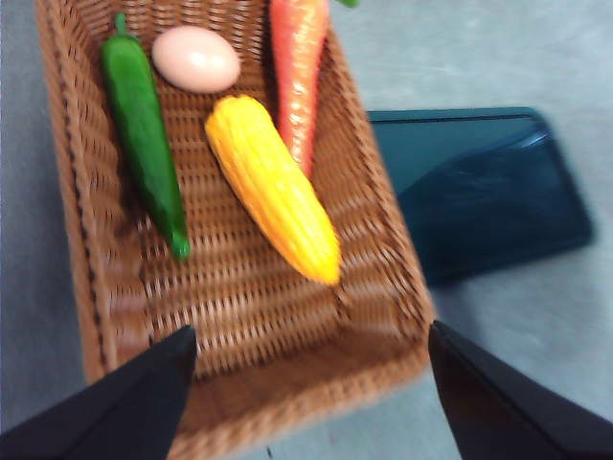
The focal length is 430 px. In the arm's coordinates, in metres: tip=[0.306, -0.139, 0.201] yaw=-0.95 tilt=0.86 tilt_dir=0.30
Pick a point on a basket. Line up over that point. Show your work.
Basket: at (297, 350)
Spot straight below the gripper: (225, 387)
Error right in the picture: about 0.049 m
Error up in the picture: about 0.026 m
Picture right, in the arm's axes = (cos(yaw), sin(yaw)) = (cos(-0.95), sin(-0.95)) = (0.582, -0.813)
Picture up, in the arm's axes = (-sin(yaw), cos(yaw)) = (0.813, 0.582)
Move = error right * picture right + error up * picture up = 0.049 * (0.582, -0.813) + 0.026 * (0.813, 0.582) = (0.050, -0.025) m
New position = tip + move = (0.306, -0.139) + (0.050, -0.025) = (0.356, -0.164) m
Distance to move = sqrt(0.050^2 + (-0.025)^2) = 0.056 m
Lined up to begin with (within 0.02 m)? 0.056 >= 0.02, so no
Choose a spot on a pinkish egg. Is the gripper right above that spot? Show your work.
Pinkish egg: at (194, 57)
Spot straight below the gripper: (225, 387)
Error right in the picture: about -0.043 m
Error up in the picture: about 0.206 m
Picture right, in the arm's axes = (cos(yaw), sin(yaw)) = (cos(-0.95), sin(-0.95)) = (0.582, -0.813)
Picture up, in the arm's axes = (-sin(yaw), cos(yaw)) = (0.813, 0.582)
Move = error right * picture right + error up * picture up = -0.043 * (0.582, -0.813) + 0.206 * (0.813, 0.582) = (0.142, 0.155) m
New position = tip + move = (0.306, -0.139) + (0.142, 0.155) = (0.448, 0.016) m
Distance to move = sqrt(0.142^2 + 0.155^2) = 0.210 m
Lined up (within 0.02 m)? 0.210 >= 0.02, so no
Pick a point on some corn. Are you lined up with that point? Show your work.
Corn: at (261, 170)
Spot straight below the gripper: (225, 387)
Error right in the picture: about 0.006 m
Error up in the picture: about 0.126 m
Picture right, in the arm's axes = (cos(yaw), sin(yaw)) = (cos(-0.95), sin(-0.95)) = (0.582, -0.813)
Picture up, in the arm's axes = (-sin(yaw), cos(yaw)) = (0.813, 0.582)
Move = error right * picture right + error up * picture up = 0.006 * (0.582, -0.813) + 0.126 * (0.813, 0.582) = (0.106, 0.068) m
New position = tip + move = (0.306, -0.139) + (0.106, 0.068) = (0.412, -0.071) m
Distance to move = sqrt(0.106^2 + 0.068^2) = 0.126 m
Lined up (within 0.02 m)? 0.126 >= 0.02, so no
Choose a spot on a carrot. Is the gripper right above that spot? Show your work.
Carrot: at (299, 21)
Spot straight below the gripper: (225, 387)
Error right in the picture: about 0.020 m
Error up in the picture: about 0.233 m
Picture right, in the arm's axes = (cos(yaw), sin(yaw)) = (cos(-0.95), sin(-0.95)) = (0.582, -0.813)
Picture up, in the arm's axes = (-sin(yaw), cos(yaw)) = (0.813, 0.582)
Move = error right * picture right + error up * picture up = 0.020 * (0.582, -0.813) + 0.233 * (0.813, 0.582) = (0.201, 0.119) m
New position = tip + move = (0.306, -0.139) + (0.201, 0.119) = (0.507, -0.020) m
Distance to move = sqrt(0.201^2 + 0.119^2) = 0.234 m
Lined up (within 0.02 m)? 0.234 >= 0.02, so no
